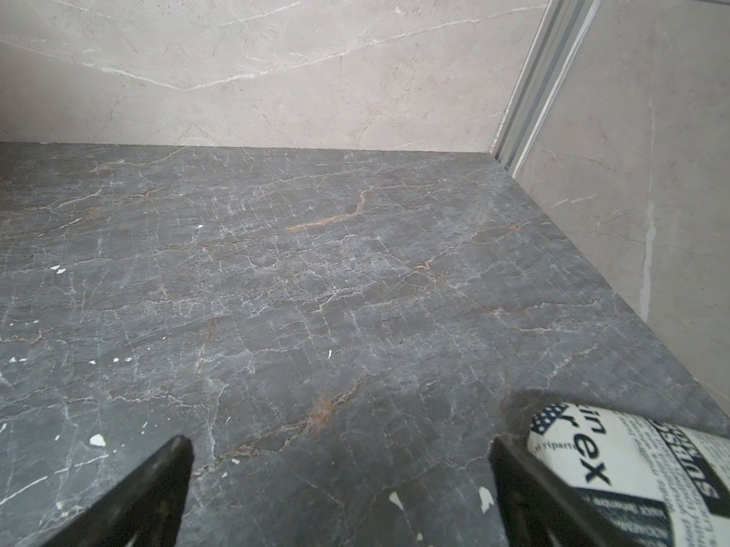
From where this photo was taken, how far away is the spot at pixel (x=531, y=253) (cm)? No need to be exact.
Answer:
32 centimeters
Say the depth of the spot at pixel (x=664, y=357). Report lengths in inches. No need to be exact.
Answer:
10 inches
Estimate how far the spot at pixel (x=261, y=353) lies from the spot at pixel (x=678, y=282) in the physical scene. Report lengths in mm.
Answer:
360 millimeters
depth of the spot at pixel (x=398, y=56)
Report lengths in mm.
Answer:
379 millimeters
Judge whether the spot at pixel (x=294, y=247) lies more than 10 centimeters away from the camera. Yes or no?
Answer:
Yes
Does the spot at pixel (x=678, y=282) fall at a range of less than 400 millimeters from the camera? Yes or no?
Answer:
Yes
